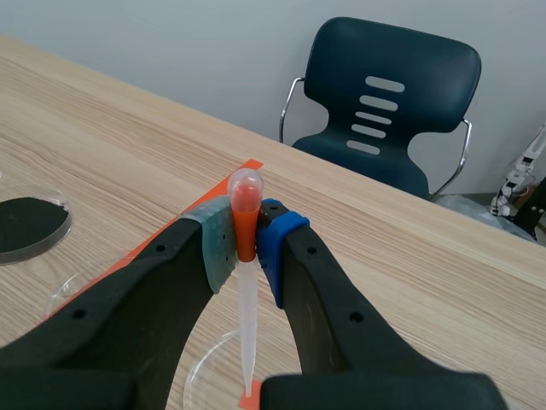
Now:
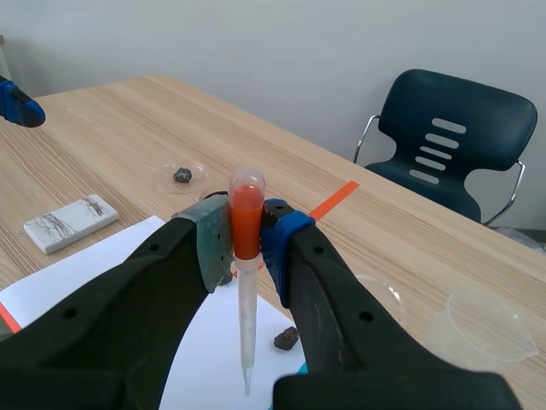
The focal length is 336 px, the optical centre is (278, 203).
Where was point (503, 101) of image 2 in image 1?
[443, 49]
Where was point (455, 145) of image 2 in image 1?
[394, 107]
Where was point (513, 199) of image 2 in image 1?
[462, 164]
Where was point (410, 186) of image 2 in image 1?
[348, 162]
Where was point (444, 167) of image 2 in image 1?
[384, 134]
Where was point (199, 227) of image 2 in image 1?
on the gripper
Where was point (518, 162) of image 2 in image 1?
[464, 121]
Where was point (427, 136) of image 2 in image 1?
[362, 98]
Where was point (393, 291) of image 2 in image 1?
hidden
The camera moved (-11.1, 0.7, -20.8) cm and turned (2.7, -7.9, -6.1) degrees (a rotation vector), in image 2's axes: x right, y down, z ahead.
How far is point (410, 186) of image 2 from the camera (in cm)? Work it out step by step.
Match in image 1: (348, 162)
Lens distortion: small
With the camera's turn undone = (348, 162) rotated by (-2.7, 7.9, 6.1) degrees = (401, 187)
Parallax in x = 401 − 410 = -9 px, too small to triangulate
Estimated depth ≈ 120.6 cm
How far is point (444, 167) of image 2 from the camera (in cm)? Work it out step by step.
Match in image 1: (384, 134)
Lens distortion: small
With the camera's turn undone = (384, 134) rotated by (-2.7, 7.9, 6.1) degrees = (443, 162)
Parallax in y = 162 − 167 = -5 px, too small to triangulate
Estimated depth ≈ 121.1 cm
